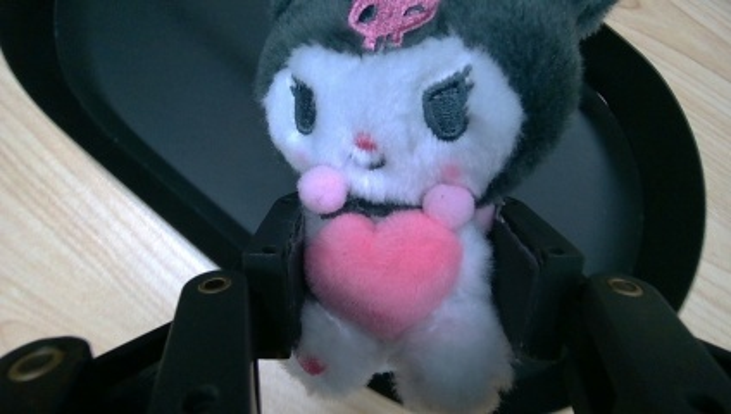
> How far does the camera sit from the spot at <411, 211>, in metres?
Approximately 0.074 metres
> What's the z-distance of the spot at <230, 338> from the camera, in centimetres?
Approximately 5.4 centimetres
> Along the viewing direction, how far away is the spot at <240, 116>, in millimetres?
Approximately 167 millimetres
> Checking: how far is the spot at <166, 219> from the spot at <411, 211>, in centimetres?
Approximately 12.6 centimetres
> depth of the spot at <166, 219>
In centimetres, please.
Approximately 15.8 centimetres
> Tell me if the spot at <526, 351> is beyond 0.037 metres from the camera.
Yes
